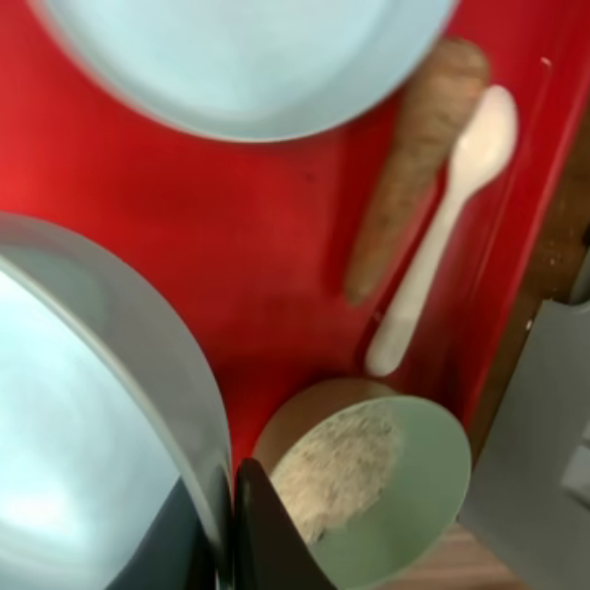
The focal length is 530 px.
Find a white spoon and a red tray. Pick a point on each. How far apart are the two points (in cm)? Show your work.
White spoon: pixel (484, 148), depth ≈ 26.5 cm
Red tray: pixel (225, 215), depth ≈ 24.6 cm
Offset across the image ≈ 13.5 cm
Depth offset = 26.5 - 24.6 = 1.9 cm
Distance = sqrt(offset across the image^2 + depth offset^2) = sqrt(13.5^2 + 1.9^2) = 13.6 cm
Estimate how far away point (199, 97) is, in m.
0.222
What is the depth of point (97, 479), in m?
0.120
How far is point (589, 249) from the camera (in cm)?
31.4
